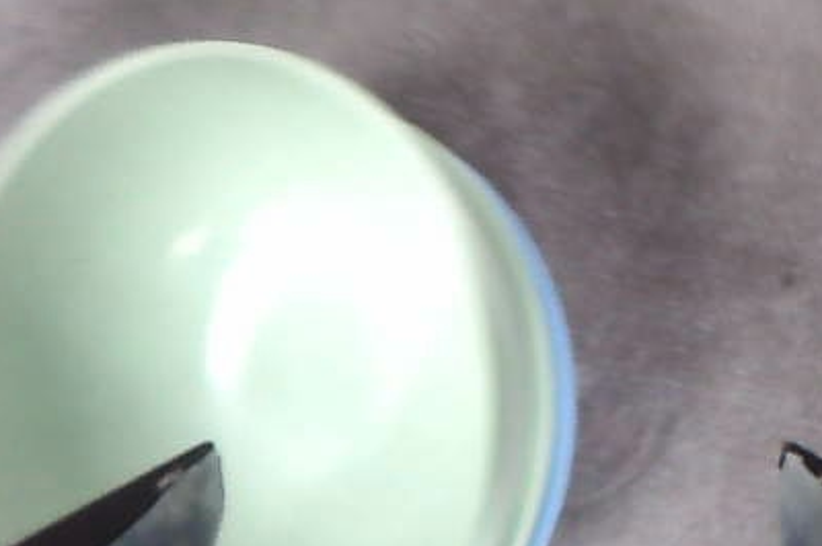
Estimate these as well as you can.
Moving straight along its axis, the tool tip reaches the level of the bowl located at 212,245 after 11 cm.
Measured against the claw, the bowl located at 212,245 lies left.
